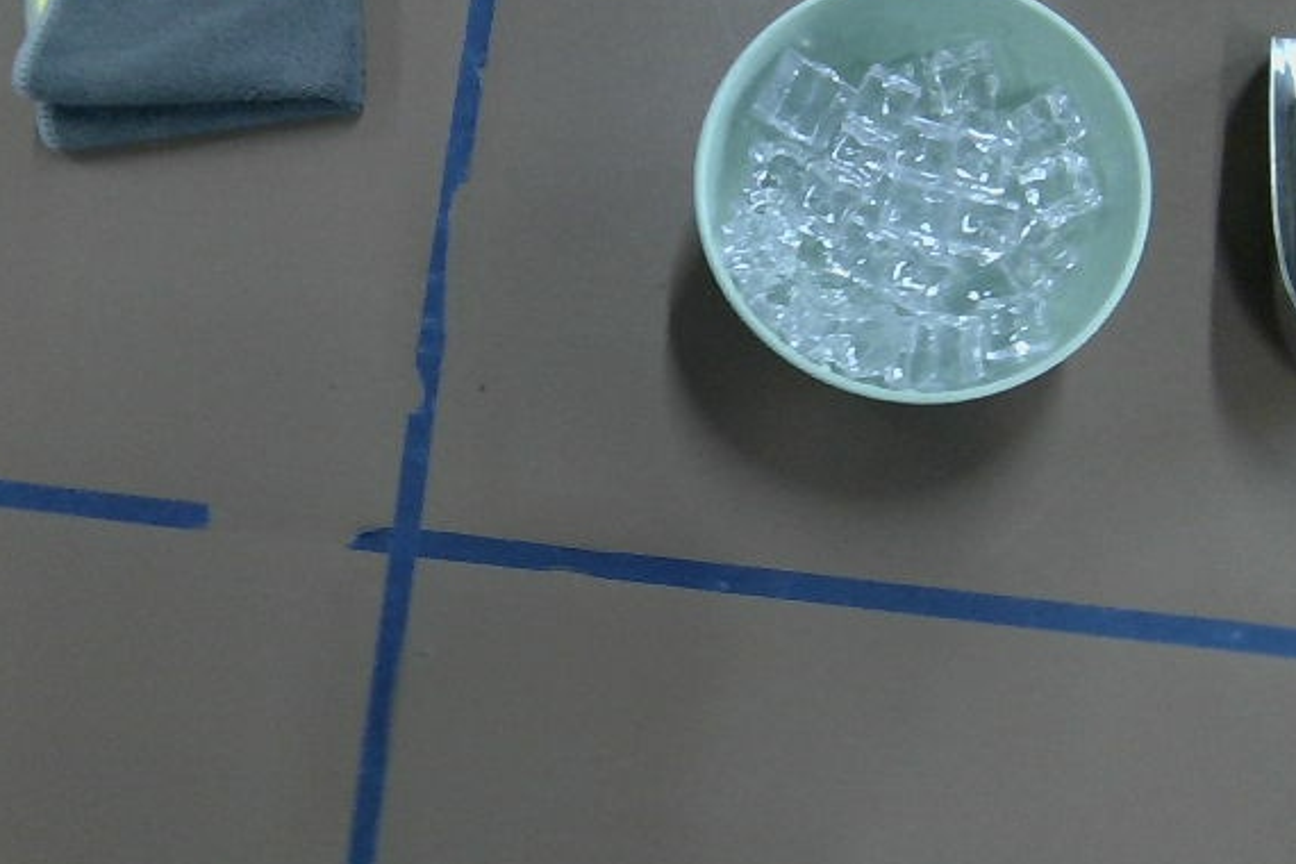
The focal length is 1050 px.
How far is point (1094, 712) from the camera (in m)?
0.35
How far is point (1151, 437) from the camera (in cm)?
35.8
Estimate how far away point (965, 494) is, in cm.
36.0
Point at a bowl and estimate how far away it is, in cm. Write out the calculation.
Pixel: (860, 23)
Endpoints: (694, 187), (1149, 187)
Size in pixels = 1149 − 694 = 455 px
Physical size ≈ 13.6 cm
Distance from the camera = focal length × physical size ÷ size in pixels = 1050 × 13.6 ÷ 455 = 31.4 cm
